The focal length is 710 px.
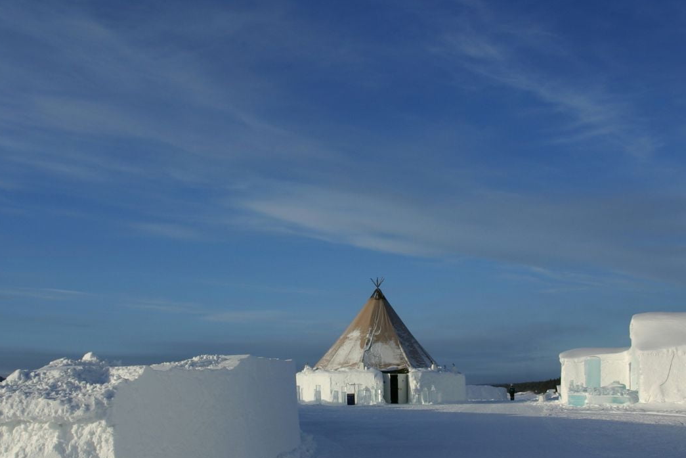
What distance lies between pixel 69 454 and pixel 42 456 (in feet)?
0.87

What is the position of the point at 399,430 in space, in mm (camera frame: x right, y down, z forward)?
(1254, 4473, 15744)

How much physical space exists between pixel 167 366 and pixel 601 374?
26046 millimetres

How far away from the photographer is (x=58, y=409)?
20.4 ft

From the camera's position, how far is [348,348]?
36.3 m

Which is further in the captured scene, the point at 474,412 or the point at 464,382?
the point at 464,382

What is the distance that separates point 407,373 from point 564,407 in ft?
33.5

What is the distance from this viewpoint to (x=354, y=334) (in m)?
37.2

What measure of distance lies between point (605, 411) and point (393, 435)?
37.1ft

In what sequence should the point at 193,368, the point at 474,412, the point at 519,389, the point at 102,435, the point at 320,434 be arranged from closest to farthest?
1. the point at 102,435
2. the point at 193,368
3. the point at 320,434
4. the point at 474,412
5. the point at 519,389

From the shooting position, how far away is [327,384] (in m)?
33.6

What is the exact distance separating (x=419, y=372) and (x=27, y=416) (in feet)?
93.2

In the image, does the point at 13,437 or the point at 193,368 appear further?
the point at 193,368

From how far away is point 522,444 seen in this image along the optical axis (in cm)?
1311

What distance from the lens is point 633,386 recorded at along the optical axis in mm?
28397

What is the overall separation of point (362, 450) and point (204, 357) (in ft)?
12.4

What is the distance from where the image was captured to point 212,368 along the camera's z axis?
8613mm

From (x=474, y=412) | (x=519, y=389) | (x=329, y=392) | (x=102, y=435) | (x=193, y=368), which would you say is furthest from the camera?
(x=519, y=389)

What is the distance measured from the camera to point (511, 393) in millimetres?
39004

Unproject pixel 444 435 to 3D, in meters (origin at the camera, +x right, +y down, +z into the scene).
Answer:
(2.07, 4.22, 14.45)

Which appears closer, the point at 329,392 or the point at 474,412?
the point at 474,412

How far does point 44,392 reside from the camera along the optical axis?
6.50m

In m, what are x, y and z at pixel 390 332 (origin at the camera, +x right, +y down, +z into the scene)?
(2.43, 5.35, 36.42)
